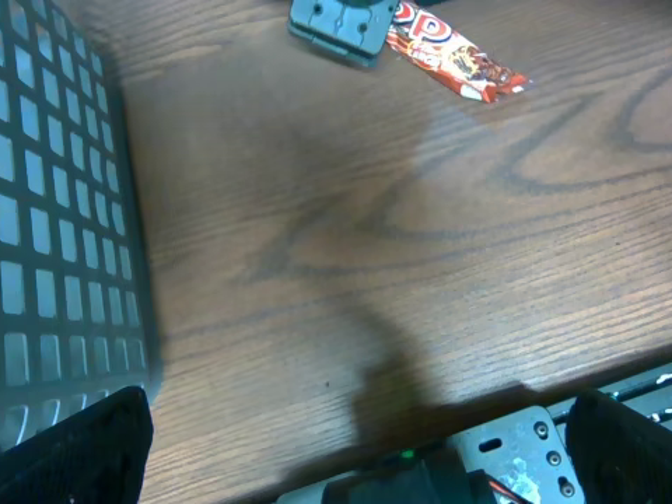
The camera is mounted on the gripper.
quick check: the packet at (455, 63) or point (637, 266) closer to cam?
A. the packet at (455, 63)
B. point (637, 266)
B
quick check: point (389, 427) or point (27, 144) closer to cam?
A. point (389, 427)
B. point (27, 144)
B
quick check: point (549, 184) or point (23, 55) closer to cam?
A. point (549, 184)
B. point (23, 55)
B
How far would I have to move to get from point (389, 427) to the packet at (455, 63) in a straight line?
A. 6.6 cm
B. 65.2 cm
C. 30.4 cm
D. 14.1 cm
C
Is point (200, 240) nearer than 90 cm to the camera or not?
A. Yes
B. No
A
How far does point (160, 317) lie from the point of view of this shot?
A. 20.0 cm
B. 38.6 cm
B
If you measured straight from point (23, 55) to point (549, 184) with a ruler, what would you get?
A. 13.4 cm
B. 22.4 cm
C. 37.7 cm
C
